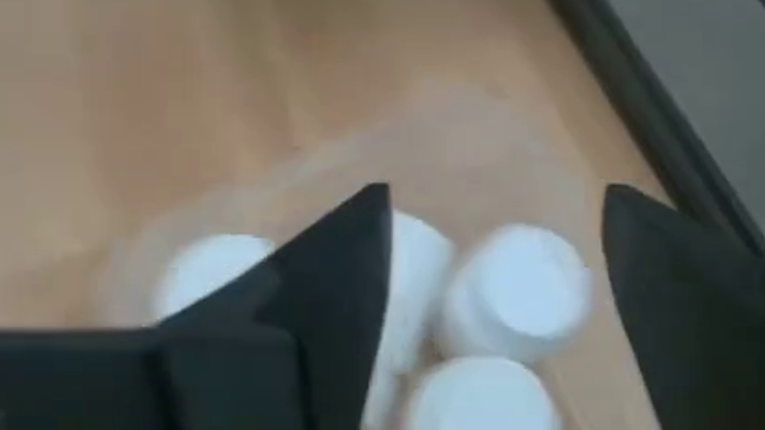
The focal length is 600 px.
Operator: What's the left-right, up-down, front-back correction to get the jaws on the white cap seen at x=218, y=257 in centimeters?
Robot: Roughly 7.6cm to the left, 4.3cm down and 5.7cm forward.
